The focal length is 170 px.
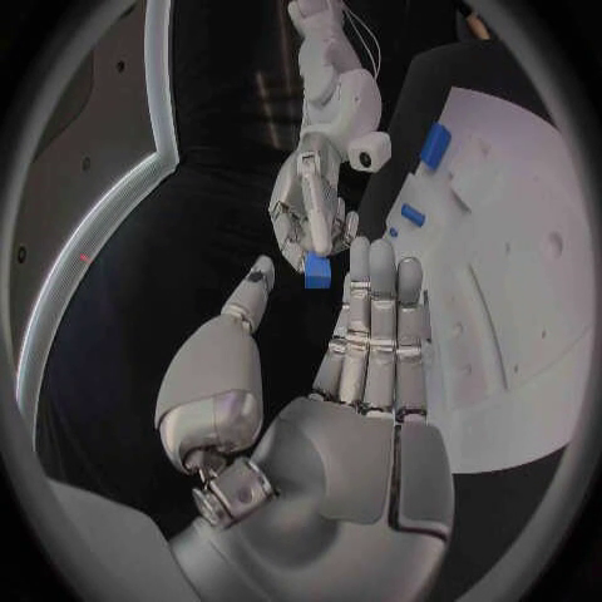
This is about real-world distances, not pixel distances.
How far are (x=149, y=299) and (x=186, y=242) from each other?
13.96 inches

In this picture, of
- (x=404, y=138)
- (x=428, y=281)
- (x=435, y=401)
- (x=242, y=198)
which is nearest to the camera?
(x=435, y=401)

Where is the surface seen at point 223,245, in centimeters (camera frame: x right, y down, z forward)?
(-46.4, -26.2, 91.6)

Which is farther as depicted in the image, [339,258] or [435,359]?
[339,258]

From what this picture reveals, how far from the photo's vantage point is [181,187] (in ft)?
3.70

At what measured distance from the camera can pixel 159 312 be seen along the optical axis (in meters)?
0.67

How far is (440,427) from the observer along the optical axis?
127 mm

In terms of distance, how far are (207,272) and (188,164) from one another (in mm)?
1257

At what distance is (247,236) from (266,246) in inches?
5.36

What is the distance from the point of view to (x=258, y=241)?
963 millimetres

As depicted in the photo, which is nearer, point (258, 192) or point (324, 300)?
point (324, 300)

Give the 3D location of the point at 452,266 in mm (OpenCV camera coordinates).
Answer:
(182, -34, 158)

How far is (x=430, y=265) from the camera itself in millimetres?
200

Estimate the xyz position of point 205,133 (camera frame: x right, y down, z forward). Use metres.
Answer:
(-0.839, -1.149, 1.043)

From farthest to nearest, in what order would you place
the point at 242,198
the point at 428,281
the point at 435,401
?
the point at 242,198, the point at 428,281, the point at 435,401

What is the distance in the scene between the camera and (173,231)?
0.91 metres

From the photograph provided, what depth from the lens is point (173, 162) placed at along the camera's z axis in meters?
1.16

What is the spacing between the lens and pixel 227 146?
3.647 feet

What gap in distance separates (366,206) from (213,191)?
1165 mm

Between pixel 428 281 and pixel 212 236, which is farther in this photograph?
pixel 212 236

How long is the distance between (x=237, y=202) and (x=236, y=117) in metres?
0.56

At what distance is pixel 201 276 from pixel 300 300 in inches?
21.08

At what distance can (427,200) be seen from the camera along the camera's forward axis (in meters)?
0.22
